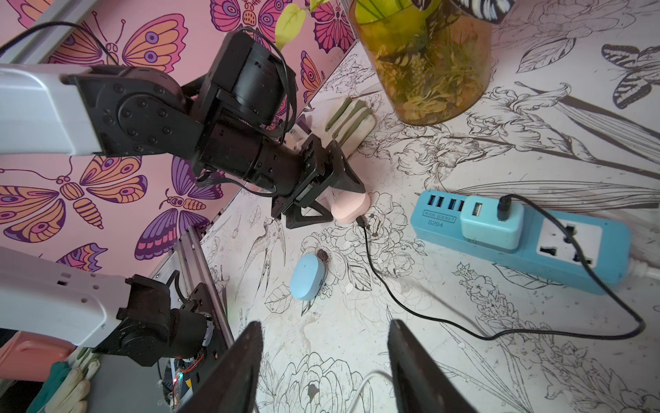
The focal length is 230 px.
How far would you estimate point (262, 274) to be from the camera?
401mm

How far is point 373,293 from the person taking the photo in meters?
0.283

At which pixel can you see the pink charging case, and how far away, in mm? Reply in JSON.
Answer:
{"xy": [349, 210], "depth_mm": 331}

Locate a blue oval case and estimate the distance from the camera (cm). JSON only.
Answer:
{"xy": [308, 277], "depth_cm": 31.4}

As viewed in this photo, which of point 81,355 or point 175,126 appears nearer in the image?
point 175,126

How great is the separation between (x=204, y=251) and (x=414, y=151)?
1.608 feet

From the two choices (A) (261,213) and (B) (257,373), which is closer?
(B) (257,373)

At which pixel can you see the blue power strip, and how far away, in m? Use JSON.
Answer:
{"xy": [437, 221], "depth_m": 0.252}

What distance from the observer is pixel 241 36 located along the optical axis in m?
0.199

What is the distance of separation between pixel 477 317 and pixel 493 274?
0.042 metres

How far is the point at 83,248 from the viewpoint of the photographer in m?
0.523

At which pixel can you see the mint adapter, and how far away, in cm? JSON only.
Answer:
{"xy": [490, 225], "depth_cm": 18.3}

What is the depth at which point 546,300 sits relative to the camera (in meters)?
0.200

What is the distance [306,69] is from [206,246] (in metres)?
0.518

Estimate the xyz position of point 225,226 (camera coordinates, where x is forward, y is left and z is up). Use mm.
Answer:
(543, 231, -53)

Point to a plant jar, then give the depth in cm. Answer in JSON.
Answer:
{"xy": [425, 64], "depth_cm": 29.3}

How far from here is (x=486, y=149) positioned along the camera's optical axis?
11.49 inches

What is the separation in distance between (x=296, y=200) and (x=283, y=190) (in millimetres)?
21

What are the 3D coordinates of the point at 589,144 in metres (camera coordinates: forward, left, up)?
(0.237, -0.272, 0.055)

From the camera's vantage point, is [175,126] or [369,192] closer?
[175,126]

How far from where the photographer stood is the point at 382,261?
0.969 ft

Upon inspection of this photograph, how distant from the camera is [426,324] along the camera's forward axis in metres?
0.238

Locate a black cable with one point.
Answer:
(372, 265)
